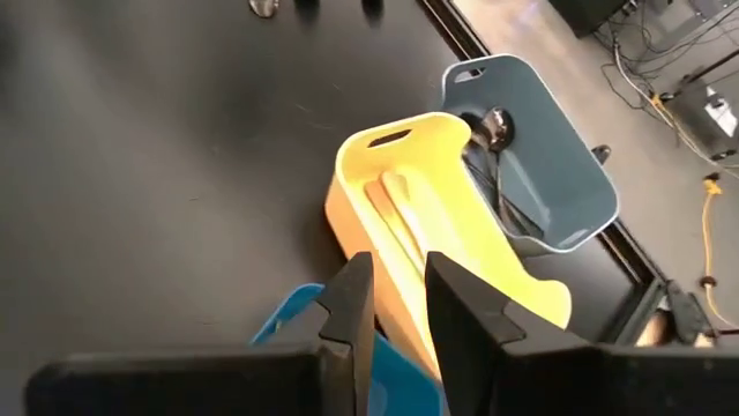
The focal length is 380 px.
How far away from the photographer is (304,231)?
0.328 metres

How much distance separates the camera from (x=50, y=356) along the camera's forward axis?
0.232 meters

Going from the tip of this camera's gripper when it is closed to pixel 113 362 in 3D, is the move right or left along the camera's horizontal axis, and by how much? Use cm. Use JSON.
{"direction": "left", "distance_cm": 3.4}

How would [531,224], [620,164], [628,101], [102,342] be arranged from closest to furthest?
1. [102,342]
2. [531,224]
3. [620,164]
4. [628,101]

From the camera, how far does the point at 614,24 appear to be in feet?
8.580

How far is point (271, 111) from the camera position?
0.361 meters

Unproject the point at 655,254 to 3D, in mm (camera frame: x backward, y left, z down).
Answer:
(-1876, -1450, 236)

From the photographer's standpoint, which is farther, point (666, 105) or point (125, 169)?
point (666, 105)

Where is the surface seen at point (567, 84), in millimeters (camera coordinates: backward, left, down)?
(-2173, -1163, -717)

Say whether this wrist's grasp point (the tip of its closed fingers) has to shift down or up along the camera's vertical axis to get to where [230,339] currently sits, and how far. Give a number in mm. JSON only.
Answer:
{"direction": "down", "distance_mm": 78}

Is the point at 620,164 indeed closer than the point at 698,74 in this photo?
Yes

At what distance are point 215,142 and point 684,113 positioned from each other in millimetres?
3220

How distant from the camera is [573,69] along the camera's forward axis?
226.2cm

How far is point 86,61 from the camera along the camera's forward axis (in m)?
0.310

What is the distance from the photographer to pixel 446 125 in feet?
1.096

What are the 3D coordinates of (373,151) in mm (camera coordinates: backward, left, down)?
(-326, -5, -49)

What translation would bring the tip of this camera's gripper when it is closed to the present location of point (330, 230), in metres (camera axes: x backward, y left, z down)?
(-0.228, 0.044, 0.002)

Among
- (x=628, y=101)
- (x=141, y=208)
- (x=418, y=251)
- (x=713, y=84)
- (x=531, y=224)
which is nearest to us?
(x=141, y=208)

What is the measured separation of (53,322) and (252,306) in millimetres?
123

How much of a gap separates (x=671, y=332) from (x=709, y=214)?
95.28 inches

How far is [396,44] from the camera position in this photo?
1.530ft

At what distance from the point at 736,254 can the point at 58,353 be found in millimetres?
2991

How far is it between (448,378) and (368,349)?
24 millimetres

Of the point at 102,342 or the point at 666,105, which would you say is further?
the point at 666,105

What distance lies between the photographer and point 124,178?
0.942 feet

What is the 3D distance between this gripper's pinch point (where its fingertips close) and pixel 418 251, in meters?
0.252
